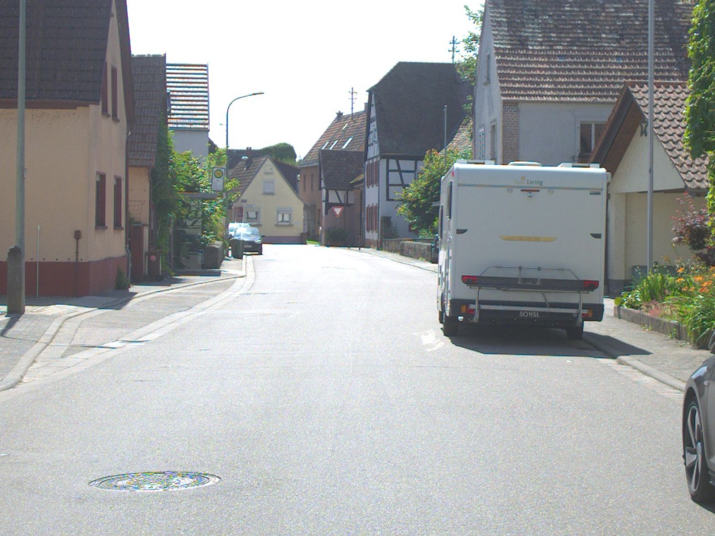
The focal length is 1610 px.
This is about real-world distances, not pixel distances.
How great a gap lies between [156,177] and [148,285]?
5.76m

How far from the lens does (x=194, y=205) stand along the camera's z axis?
168 ft

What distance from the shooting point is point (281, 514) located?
8.82 meters

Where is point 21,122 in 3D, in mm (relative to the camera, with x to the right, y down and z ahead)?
(-7698, -3324, 36809)

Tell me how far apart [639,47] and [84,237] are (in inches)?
993

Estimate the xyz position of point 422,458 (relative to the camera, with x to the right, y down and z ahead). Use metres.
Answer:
(0.46, 1.32, 11.26)

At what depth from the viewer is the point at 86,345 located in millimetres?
24080

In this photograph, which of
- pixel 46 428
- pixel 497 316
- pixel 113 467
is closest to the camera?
pixel 113 467

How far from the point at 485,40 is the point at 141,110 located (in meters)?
24.0

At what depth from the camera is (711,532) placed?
8617 mm

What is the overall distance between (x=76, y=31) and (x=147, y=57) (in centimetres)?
466

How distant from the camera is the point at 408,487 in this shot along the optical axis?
9942 mm

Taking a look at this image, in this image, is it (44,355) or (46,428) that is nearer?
(46,428)

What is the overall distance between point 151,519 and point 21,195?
29.1 m

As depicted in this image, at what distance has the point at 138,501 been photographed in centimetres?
937

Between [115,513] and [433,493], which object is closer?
[115,513]

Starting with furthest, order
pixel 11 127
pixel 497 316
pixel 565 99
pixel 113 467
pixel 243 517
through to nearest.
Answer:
pixel 565 99
pixel 11 127
pixel 497 316
pixel 113 467
pixel 243 517

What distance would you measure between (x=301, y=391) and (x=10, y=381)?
135 inches

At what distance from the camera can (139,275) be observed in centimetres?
4193

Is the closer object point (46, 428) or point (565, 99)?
point (46, 428)

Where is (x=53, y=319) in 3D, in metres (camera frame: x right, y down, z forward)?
(-5.45, 0.92, 28.82)

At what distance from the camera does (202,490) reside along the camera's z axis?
32.9ft

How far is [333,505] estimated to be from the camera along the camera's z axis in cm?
926
